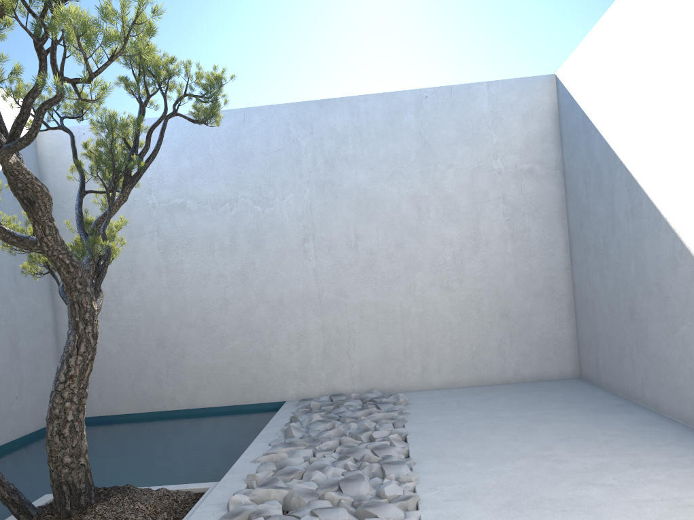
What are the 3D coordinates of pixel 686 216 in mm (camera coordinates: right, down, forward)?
(1898, -240, 3383)

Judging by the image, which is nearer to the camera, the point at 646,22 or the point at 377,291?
the point at 646,22

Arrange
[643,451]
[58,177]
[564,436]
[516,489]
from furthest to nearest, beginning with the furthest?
[58,177], [564,436], [643,451], [516,489]

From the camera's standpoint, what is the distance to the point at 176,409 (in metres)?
5.59

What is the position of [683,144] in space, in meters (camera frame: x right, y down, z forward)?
(1.86, -0.63, 3.38)

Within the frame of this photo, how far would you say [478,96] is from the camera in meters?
5.57

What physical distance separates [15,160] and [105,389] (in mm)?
3805

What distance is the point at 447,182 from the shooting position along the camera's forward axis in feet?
18.2

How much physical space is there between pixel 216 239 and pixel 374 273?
1.51m

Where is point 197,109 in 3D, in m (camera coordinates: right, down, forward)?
(-0.82, -0.82, 3.36)

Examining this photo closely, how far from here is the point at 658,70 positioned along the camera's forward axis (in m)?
3.62

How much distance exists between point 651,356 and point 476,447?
1416 millimetres

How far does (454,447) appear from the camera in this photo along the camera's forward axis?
3473mm

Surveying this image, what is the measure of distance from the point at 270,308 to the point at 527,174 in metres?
2.65

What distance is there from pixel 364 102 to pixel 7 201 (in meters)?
3.24

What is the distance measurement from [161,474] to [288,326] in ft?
7.07

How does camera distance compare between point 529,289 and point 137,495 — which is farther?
point 529,289

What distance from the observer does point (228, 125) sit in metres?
5.68

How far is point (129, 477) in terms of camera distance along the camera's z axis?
362 cm

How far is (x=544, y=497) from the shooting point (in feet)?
8.39

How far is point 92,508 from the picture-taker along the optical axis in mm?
2613

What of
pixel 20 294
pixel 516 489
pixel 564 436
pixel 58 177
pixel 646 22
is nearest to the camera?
pixel 516 489

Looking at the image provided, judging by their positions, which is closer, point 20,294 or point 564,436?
point 564,436
